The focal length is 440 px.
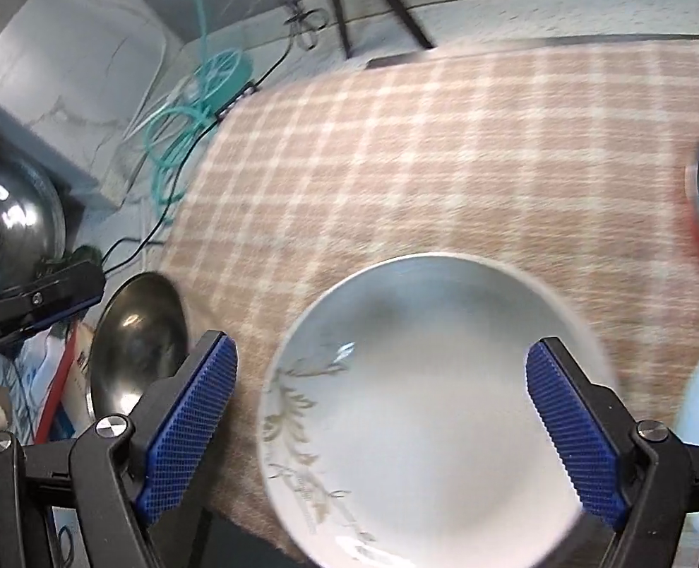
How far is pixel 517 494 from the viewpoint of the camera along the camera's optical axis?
18.9cm

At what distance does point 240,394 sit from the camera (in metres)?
0.33

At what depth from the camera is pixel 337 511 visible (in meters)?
0.22

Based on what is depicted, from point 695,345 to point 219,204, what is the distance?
41.8cm

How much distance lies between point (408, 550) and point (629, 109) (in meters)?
0.32

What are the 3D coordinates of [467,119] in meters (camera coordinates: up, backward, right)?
(0.127, -0.314, 0.092)

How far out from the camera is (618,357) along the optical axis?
206mm

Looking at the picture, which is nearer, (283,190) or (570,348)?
(570,348)

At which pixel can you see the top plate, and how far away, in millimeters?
(426, 427), 232 millimeters

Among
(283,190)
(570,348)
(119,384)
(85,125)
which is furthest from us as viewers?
(85,125)

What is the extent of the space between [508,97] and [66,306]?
33.1 centimetres

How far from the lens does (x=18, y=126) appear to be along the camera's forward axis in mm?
455

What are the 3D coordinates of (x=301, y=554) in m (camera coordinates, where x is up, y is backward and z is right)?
(-0.185, -0.253, -0.035)

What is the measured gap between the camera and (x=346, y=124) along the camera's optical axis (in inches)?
14.80

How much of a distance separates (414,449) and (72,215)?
73.8cm

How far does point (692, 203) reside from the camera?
0.530ft

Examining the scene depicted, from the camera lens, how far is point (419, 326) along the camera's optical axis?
0.24m

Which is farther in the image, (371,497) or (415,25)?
(415,25)
